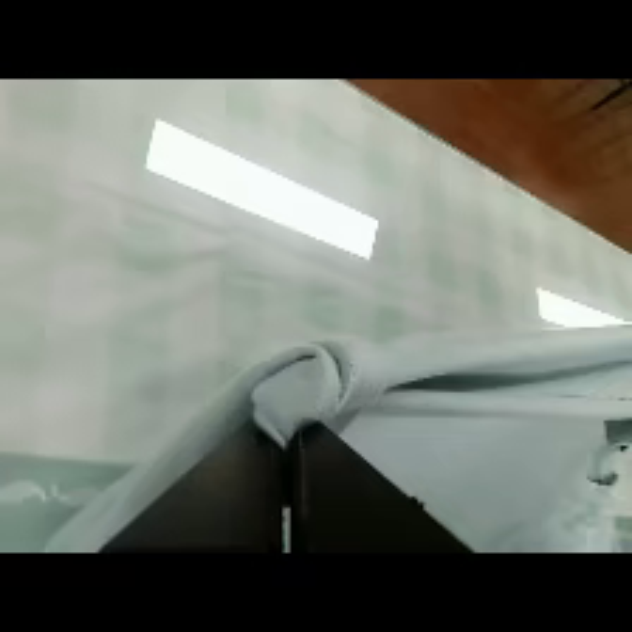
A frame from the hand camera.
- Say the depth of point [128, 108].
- Approx. 0.467 metres
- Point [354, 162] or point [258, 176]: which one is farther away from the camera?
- Point [354, 162]
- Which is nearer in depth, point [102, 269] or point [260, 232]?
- Point [102, 269]
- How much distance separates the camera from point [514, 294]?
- Approx. 0.722 metres
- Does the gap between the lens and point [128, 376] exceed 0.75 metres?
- No
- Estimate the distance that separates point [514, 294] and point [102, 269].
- Approx. 0.465 metres
